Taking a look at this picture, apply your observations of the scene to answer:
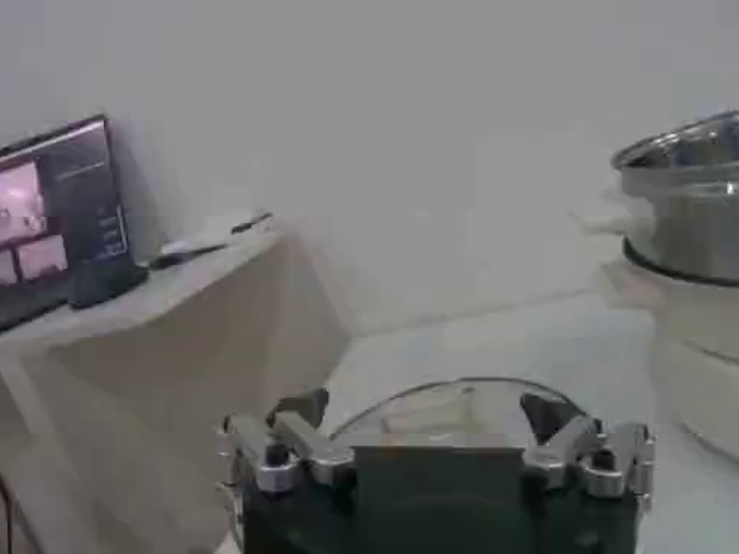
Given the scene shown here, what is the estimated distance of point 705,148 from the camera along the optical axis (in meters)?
0.446

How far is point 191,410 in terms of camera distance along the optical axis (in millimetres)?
955

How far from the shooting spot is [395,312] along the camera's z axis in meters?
0.812

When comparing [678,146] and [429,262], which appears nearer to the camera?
[678,146]

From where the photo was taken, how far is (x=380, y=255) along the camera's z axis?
0.788m

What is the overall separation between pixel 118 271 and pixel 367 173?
0.362 m

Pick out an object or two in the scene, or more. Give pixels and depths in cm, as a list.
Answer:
- laptop (38,211): 85.9 cm
- cover (435,389): 60.1 cm

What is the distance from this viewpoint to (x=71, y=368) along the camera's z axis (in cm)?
96.7

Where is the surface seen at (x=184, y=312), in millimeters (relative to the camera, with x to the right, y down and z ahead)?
(-321, 62, 889)

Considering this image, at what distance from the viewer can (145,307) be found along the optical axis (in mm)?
518

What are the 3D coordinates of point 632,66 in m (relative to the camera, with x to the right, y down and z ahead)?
(0.336, -0.267, 0.608)

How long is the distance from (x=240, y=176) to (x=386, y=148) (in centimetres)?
24.2

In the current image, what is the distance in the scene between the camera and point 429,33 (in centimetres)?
66.7

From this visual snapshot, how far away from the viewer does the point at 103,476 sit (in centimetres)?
104.6

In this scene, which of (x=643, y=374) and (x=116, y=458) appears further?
(x=116, y=458)

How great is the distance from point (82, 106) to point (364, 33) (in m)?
0.481

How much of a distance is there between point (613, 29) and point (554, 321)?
14.92 inches

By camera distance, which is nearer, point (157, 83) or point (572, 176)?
point (572, 176)
